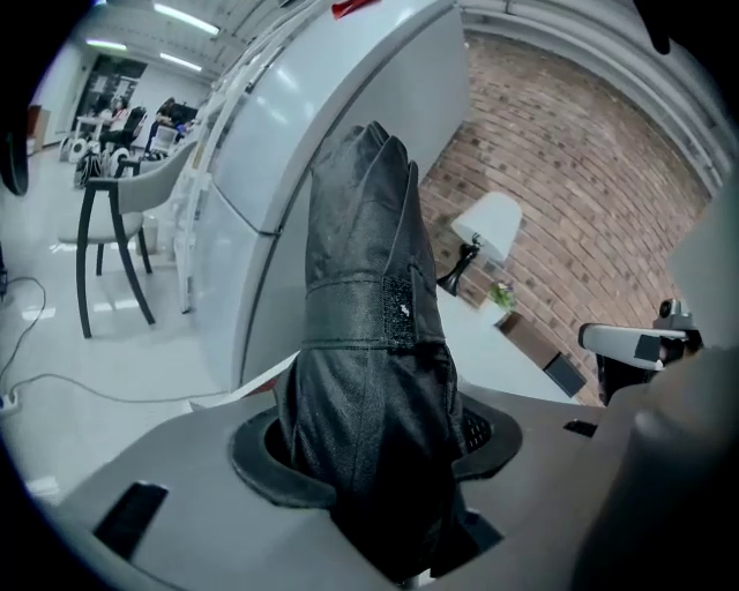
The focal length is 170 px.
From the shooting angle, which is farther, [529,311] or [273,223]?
[529,311]

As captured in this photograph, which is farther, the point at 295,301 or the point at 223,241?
the point at 295,301

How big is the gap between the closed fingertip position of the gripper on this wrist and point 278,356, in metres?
0.698

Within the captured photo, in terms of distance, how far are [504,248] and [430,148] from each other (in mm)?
433

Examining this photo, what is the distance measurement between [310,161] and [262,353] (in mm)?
605

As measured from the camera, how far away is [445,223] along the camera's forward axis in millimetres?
676

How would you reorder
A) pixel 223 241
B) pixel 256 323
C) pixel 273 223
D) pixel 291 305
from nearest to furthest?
pixel 273 223 → pixel 223 241 → pixel 256 323 → pixel 291 305

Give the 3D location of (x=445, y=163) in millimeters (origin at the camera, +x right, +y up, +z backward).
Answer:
(311, 580, -635)

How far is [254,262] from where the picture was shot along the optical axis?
31.3 centimetres

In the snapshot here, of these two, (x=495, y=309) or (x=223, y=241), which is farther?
(x=495, y=309)

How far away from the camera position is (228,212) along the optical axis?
328mm

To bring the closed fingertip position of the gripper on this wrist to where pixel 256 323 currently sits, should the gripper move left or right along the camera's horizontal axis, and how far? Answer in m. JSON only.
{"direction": "left", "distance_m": 0.343}

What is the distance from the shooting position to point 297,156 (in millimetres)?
241

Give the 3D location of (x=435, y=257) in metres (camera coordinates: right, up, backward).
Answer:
(0.260, 0.154, -0.711)

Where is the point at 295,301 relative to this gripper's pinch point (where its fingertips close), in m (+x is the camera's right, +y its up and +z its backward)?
(-0.257, 0.029, -0.408)

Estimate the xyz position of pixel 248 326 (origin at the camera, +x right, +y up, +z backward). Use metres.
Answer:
(-0.349, -0.089, -0.420)

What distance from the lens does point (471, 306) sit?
662 millimetres

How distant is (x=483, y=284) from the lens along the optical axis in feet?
2.090

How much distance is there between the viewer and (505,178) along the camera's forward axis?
0.537 m

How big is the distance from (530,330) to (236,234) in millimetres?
874

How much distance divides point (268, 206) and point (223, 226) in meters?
0.208

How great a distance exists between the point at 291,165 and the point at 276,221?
0.107 meters

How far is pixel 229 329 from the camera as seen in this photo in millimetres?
391

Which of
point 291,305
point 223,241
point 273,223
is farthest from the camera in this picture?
point 291,305

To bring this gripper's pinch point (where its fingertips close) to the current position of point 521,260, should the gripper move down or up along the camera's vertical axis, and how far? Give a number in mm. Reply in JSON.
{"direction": "up", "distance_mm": 186}

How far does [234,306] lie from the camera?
0.358 m

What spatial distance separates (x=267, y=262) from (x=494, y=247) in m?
0.590
